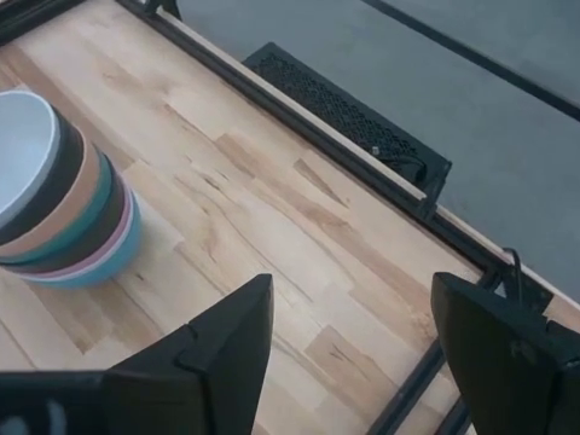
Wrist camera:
> How much distance separates the camera from the surface at (167,58)?
0.686 metres
> Tell me the distance from the viewpoint to the surface at (423,38).
1.958 metres
> Determine the distance from the surface at (423,38) to the surface at (433,330).
1.903 metres
> how far apart the surface at (167,58) and the surface at (40,222)
0.437 metres
> farther from camera: the surface at (241,75) or the surface at (433,330)?
the surface at (241,75)
> what is distance of the surface at (148,137) to the camera
0.610 metres
> I need to know which is nearer the camera, the surface at (40,222) or the surface at (63,58).
the surface at (40,222)
